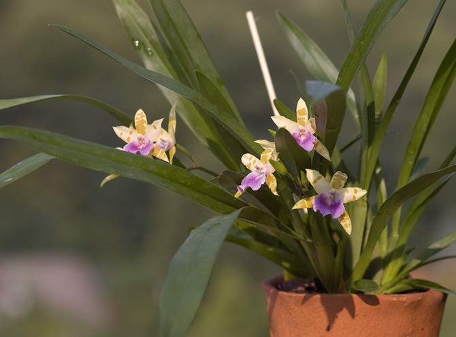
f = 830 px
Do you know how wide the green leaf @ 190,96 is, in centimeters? ~1.6 cm
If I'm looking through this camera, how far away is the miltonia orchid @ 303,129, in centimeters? ~51.7 cm
